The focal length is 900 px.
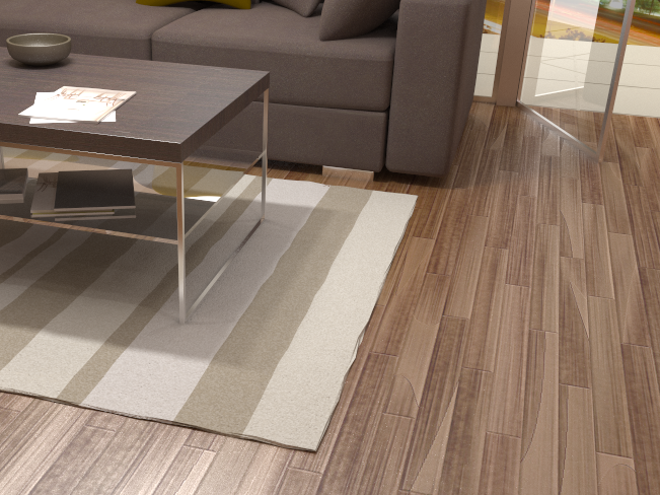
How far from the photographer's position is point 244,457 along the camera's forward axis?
6.79 feet

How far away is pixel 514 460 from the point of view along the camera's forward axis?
2.13m

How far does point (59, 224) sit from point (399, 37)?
5.30 feet

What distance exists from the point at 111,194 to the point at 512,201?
1.69 metres

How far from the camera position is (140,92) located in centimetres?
282

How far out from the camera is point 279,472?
2.03 meters

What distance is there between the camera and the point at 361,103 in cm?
368

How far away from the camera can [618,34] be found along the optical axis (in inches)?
158

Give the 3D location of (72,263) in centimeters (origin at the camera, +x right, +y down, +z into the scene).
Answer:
(-86, 5, 294)

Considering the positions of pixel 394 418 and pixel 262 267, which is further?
pixel 262 267

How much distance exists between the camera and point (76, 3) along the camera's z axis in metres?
4.08

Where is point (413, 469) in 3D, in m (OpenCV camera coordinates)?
(0.19, 0.51, 2.07)

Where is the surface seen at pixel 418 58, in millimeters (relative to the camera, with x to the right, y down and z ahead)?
(337, -729, 3563)

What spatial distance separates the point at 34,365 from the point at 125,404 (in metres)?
0.32

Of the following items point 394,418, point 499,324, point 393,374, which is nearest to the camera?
point 394,418

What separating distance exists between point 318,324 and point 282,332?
0.12m

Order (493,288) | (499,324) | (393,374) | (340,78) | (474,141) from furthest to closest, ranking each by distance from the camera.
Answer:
1. (474,141)
2. (340,78)
3. (493,288)
4. (499,324)
5. (393,374)

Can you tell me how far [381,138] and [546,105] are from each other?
1.34 meters

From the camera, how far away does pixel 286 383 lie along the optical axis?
235 cm

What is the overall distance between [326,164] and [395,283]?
100 centimetres

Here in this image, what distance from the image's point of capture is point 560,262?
3.18m

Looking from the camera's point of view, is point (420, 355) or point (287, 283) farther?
point (287, 283)

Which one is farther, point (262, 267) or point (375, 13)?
point (375, 13)
